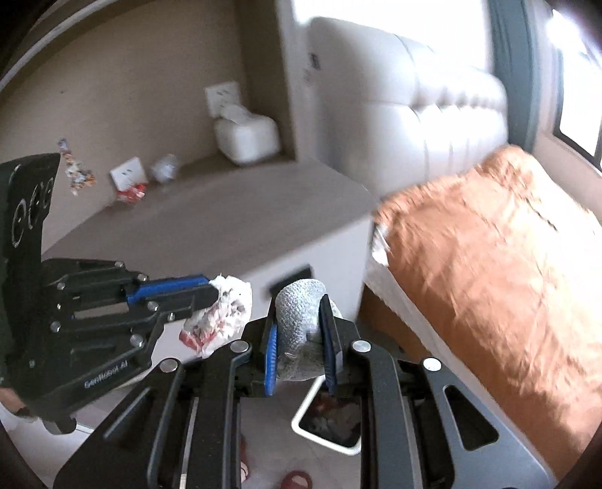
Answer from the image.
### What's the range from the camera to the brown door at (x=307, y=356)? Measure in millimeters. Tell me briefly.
I don't see a brown door.

### What's the depth to the surface at (x=123, y=346)? Measure in millimeters. Answer in a sentence.
The z-distance from the camera to the surface at (x=123, y=346) is 78 mm.

### So how far away from us is the white-rimmed trash bin in this picture? Measure in millimeters. Tell me briefly.
The white-rimmed trash bin sits 508 mm from the camera.

### At which pixel can you see a crumpled plastic wrapper, and how far away, in millimeters?
(x=222, y=320), 156 mm

### If I'm looking through this camera, how far away is the red-and-white wrapper at (x=130, y=194)? Measure in millimeters. Answer in a sentence.
Measured from the camera, the red-and-white wrapper at (x=130, y=194) is 412 mm away.

### What's farther from the viewpoint: the white tissue box or the surface at (x=222, y=412)? Answer in a sentence.
For the white tissue box versus the surface at (x=222, y=412), the deeper object is the white tissue box.

### How far is the surface at (x=347, y=254) located from the surface at (x=351, y=372)? Measure in millimeters. Answer in a sentence.
distance from the surface at (x=347, y=254) to the surface at (x=351, y=372) is roughly 329 mm

